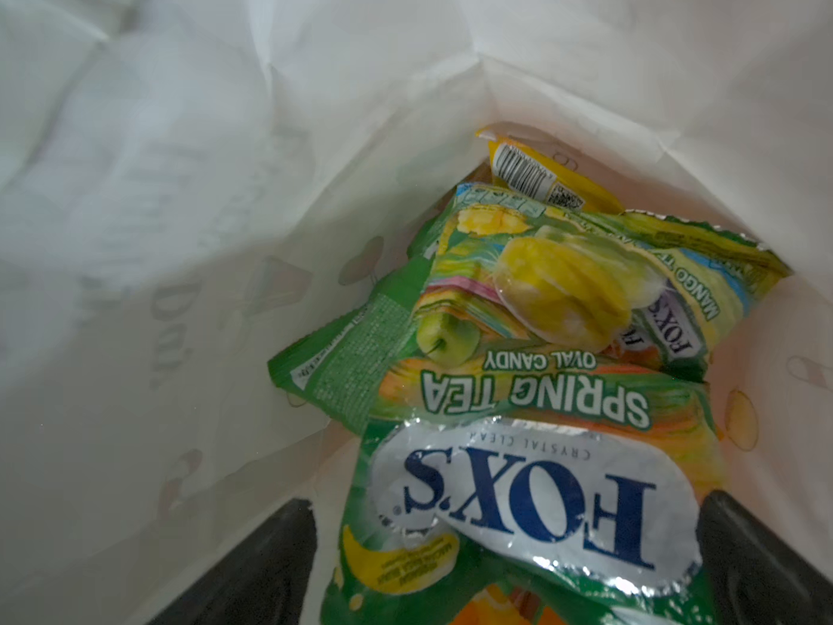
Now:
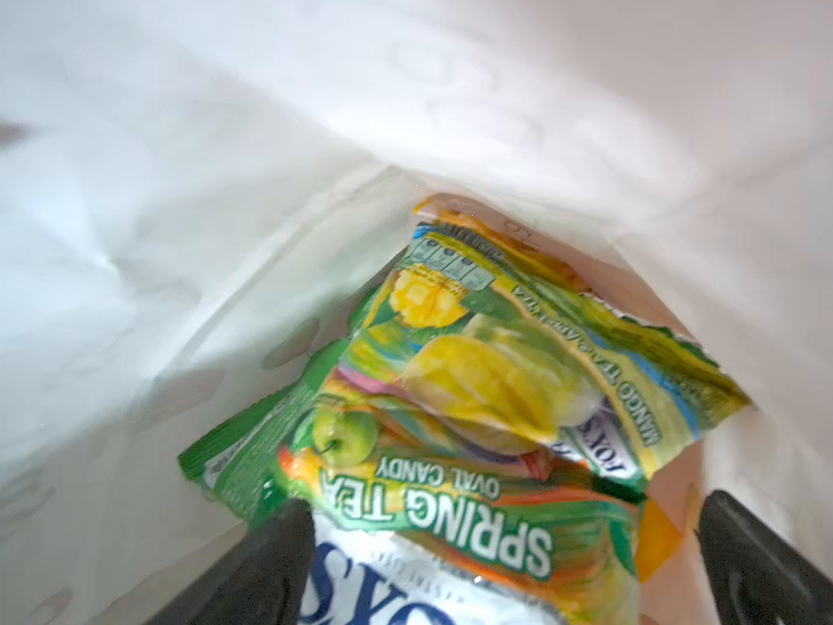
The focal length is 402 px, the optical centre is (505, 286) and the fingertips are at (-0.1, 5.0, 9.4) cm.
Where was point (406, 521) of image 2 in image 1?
[509, 404]
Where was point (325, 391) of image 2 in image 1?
[423, 303]
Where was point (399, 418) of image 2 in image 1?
[489, 324]
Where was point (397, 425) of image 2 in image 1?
[490, 330]
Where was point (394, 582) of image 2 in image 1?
[508, 452]
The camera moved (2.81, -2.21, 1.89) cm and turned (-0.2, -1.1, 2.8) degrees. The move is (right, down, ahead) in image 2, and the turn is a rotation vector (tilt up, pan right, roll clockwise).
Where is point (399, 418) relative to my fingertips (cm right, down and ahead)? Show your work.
Same point in image 1: (489, 324)
Lens distortion: small
Corrected for the turn = (489, 324) rotated by (0.2, 1.1, -2.8) degrees = (499, 323)
Disparity in x = 499 - 399 = 100 px
Pixels from centre = 499 - 505 = -6 px
Depth = (focal length × move right - pixels from centre × move ahead) / disparity = (402 × 2.81 - (-6) × 1.89) / 100 = (1129.62 - (-11.34)) / 100 = 1140.96 / 100 = 11.4 cm
Right of the camera ≈ -3.0 cm
Down from the camera ≈ 3.5 cm
Offset = (right, down, depth) - fingertips = (-3.0, 3.5, 11.4) - (-0.1, 5.0, 9.4) = (-2.9, -1.5, 2.0) cm
Between the fingers? no
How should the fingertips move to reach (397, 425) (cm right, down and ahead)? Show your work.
Same point in image 1: (490, 330)
Lens distortion: small
Corrected for the turn = (490, 330) rotated by (0.2, 1.1, -2.8) degrees = (500, 329)
Disparity in x = 500 - 397 = 103 px
Pixels from centre = 500 - 505 = -5 px
Depth = (focal length × move right - pixels from centre × move ahead) / disparity = (402 × 2.81 - (-5) × 1.89) / 103 = (1129.62 - (-9.45)) / 103 = 1139.07 / 103 = 11.1 cm
Right of the camera ≈ -3.0 cm
Down from the camera ≈ 3.6 cm
Offset = (right, down, depth) - fingertips = (-3.0, 3.6, 11.1) - (-0.1, 5.0, 9.4) = (-2.9, -1.4, 1.7) cm
Between the fingers? no
